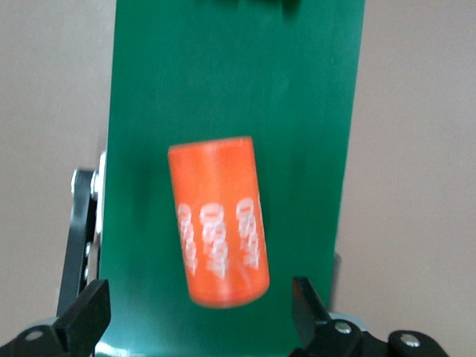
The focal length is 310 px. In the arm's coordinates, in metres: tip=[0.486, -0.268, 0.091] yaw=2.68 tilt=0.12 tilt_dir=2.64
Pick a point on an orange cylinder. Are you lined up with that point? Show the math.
Orange cylinder: pixel (221, 220)
Spot straight below the gripper: (203, 285)
Gap right in the picture: about 0.010 m
Gap up in the picture: about 0.036 m
Picture right, in the arm's axes = (cos(yaw), sin(yaw)) = (cos(2.68), sin(2.68)) = (-0.895, 0.445)
Picture up, in the arm's axes = (-sin(yaw), cos(yaw)) = (-0.445, -0.895)
Move = gap right * picture right + gap up * picture up = 0.010 * (-0.895, 0.445) + 0.036 * (-0.445, -0.895) = (-0.025, -0.028) m
Target = tip + move = (0.486, -0.268) + (-0.025, -0.028) = (0.461, -0.296) m
Length of the move = sqrt((-0.025)^2 + (-0.028)^2) = 0.038 m
Lined up (within 0.02 m)? 0.038 >= 0.02, so no
